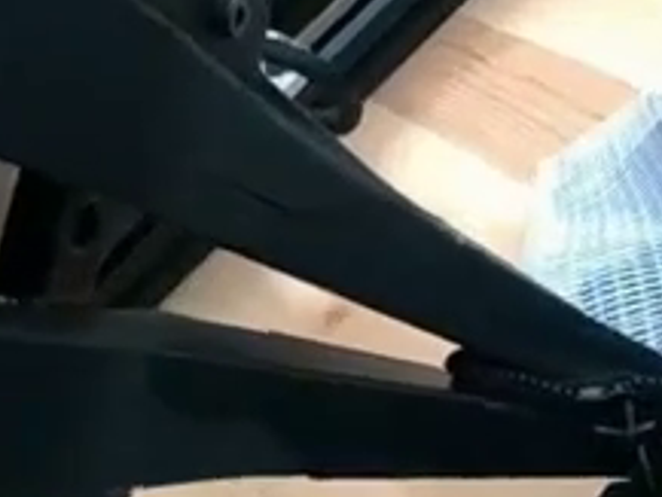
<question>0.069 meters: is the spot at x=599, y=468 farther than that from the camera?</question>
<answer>yes</answer>
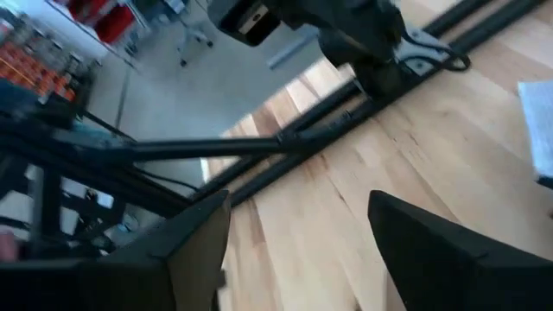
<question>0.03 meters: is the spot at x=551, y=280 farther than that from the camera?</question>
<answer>yes</answer>
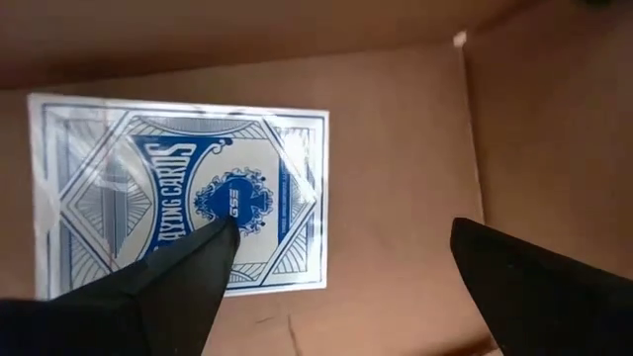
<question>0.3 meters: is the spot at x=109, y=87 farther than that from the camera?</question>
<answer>no</answer>
